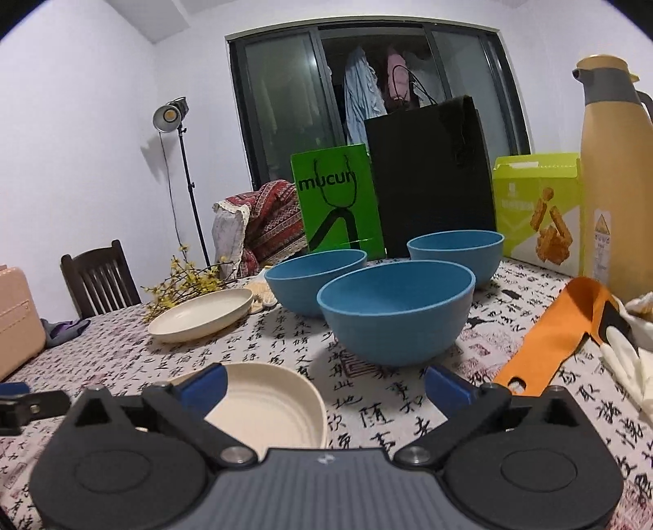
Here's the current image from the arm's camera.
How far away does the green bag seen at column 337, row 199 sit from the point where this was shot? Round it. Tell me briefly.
66 centimetres.
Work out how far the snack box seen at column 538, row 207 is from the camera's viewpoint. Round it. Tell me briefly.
Estimated at 41 centimetres.
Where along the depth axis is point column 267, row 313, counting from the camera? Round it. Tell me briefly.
Close to 50 centimetres.
